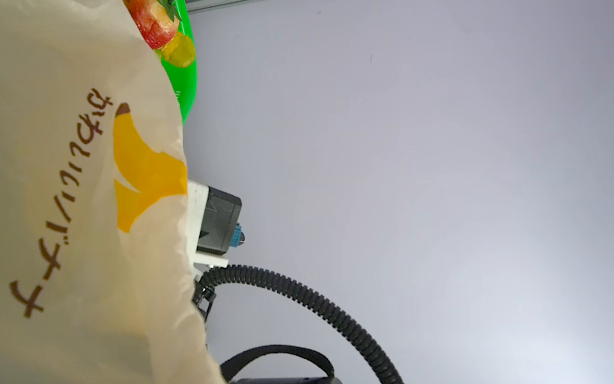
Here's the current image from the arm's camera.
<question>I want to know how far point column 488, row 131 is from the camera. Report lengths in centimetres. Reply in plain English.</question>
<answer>Approximately 74.7 cm.</answer>
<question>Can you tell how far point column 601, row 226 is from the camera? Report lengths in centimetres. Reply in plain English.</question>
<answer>It's roughly 74.8 cm from the lens.</answer>
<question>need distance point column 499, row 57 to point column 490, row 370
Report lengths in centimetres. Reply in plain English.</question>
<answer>About 55.3 cm apart.</answer>
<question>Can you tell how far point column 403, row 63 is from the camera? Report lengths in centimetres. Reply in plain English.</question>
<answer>Roughly 74.4 cm from the viewpoint.</answer>
